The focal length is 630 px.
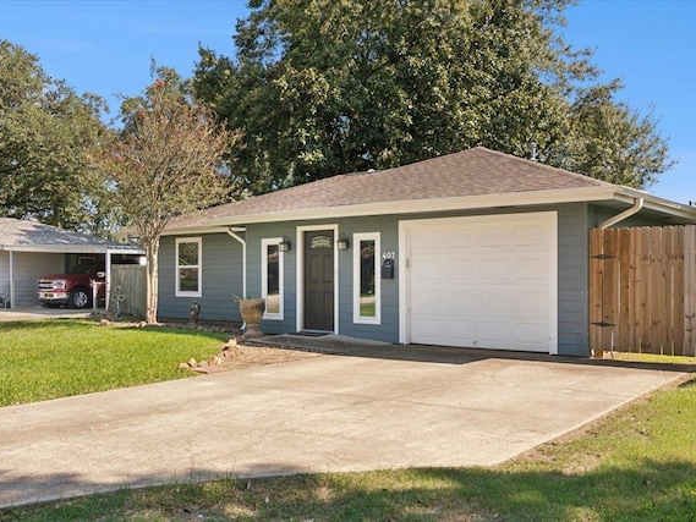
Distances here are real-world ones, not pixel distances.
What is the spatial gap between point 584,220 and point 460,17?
13658 millimetres

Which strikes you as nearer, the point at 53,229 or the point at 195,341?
the point at 195,341

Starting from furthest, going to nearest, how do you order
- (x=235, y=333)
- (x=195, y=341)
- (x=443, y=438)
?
(x=235, y=333), (x=195, y=341), (x=443, y=438)

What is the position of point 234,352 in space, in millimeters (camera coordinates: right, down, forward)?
(-1918, 1549, 10605)

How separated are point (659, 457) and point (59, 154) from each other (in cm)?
2920

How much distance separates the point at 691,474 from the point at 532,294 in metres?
6.24

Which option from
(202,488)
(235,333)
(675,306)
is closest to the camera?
(202,488)

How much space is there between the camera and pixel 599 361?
9169 millimetres

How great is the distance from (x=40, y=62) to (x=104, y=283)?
12001 mm

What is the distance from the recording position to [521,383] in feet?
25.0

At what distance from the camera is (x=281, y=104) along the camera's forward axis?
21.2 m

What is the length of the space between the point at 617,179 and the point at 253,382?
23.9 metres

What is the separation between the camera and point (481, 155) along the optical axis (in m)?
12.8

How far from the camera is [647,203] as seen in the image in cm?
966

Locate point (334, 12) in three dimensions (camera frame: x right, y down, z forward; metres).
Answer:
(-0.44, -8.29, 20.88)

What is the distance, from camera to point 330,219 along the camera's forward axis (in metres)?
12.8

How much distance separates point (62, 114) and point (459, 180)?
989 inches

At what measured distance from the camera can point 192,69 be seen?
970 inches

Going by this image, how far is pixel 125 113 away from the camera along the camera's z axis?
68.3 ft

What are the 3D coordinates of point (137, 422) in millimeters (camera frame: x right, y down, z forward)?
(-2027, 1557, 6079)

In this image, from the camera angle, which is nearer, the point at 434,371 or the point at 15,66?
the point at 434,371

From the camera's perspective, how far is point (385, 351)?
1082cm

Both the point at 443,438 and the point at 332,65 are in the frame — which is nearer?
the point at 443,438
